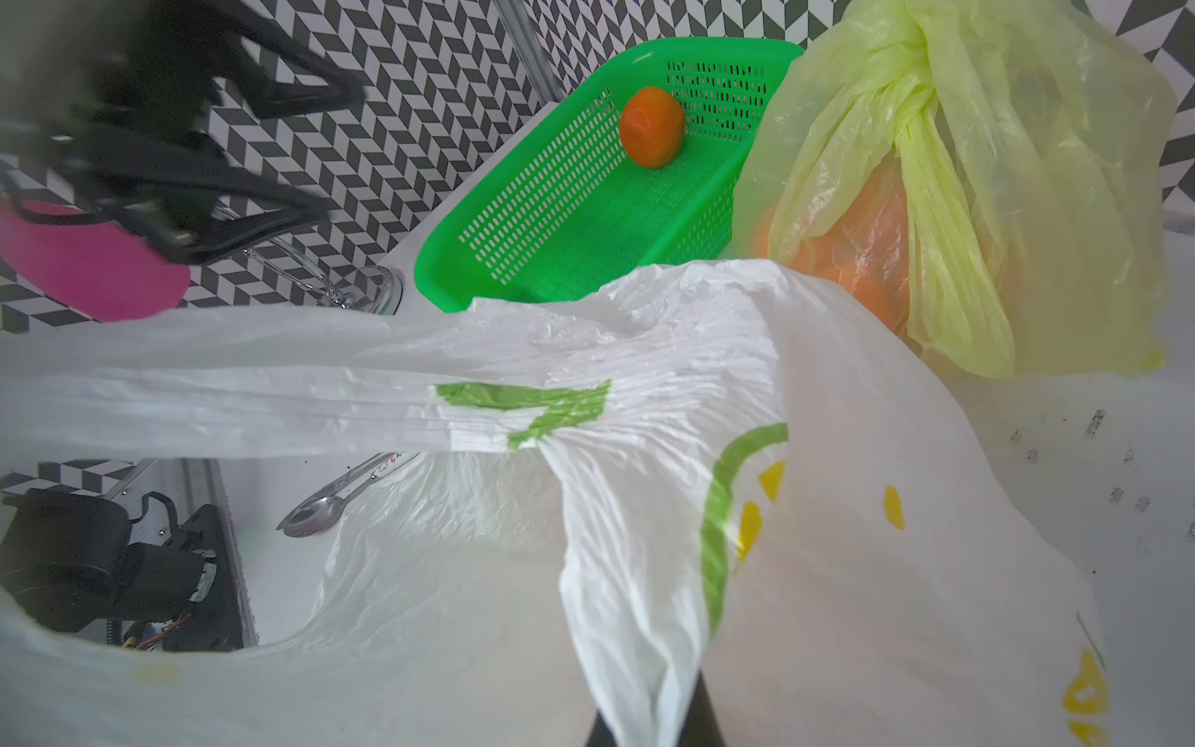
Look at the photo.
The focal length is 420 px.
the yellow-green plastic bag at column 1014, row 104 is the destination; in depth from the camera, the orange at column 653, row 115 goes closer
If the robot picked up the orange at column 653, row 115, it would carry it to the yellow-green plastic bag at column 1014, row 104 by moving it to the right in the frame.
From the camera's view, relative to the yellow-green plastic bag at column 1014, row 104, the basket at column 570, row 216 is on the left.
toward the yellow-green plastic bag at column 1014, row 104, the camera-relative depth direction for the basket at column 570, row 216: closer
